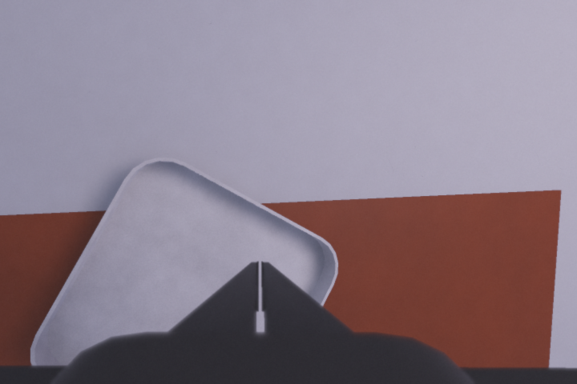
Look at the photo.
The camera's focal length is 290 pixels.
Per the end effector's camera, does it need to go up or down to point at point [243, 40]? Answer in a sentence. The gripper, to aim squarely at point [243, 40], must move in the image up.
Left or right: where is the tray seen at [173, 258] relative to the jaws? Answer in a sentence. Compared with the jaws, the tray is off to the left.
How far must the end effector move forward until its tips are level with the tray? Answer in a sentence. Moving straight along its axis, the tool tip reaches the level of the tray after 7.0 centimetres.
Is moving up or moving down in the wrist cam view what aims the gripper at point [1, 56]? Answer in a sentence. In the gripper's camera frame, the direction toward point [1, 56] is up.
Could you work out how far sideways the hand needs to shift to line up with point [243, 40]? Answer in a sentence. The horizontal offset in the image from the tool tip to point [243, 40] is 1.2 centimetres left.
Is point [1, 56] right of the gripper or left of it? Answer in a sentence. Relative to the gripper, point [1, 56] is on the left.
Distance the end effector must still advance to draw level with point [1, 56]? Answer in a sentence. The approach-axis offset between the TCP and point [1, 56] is 6.1 centimetres.
